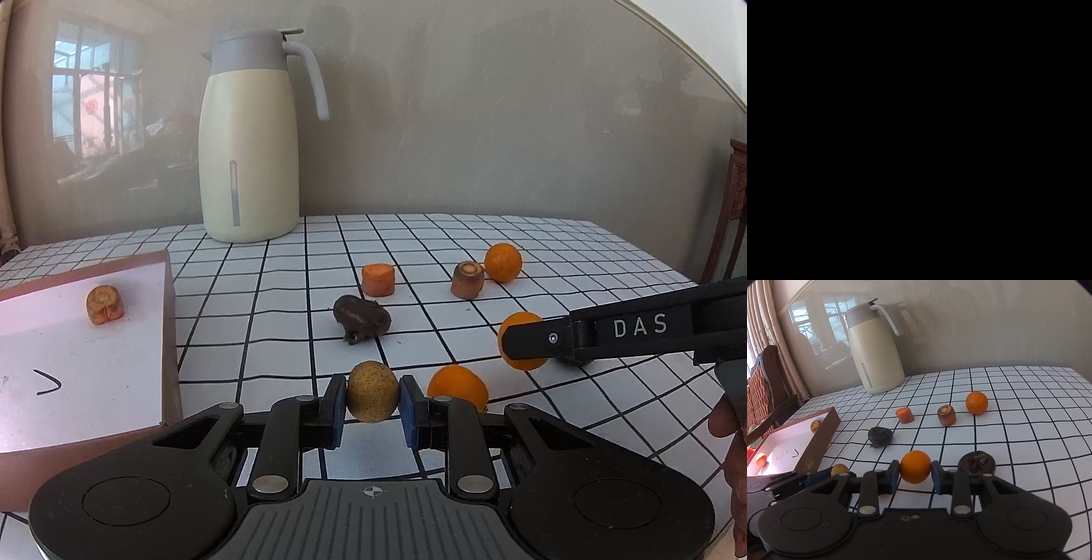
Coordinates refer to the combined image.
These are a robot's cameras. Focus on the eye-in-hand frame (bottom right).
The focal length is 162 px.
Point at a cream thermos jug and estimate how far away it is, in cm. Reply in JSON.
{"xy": [876, 351], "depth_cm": 39.0}
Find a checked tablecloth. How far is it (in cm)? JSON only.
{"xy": [1027, 431], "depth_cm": 20.1}
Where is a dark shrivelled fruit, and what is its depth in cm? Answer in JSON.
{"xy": [880, 435], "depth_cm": 25.2}
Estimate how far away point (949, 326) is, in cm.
40.9
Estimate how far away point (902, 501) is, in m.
0.17
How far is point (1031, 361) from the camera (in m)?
0.39
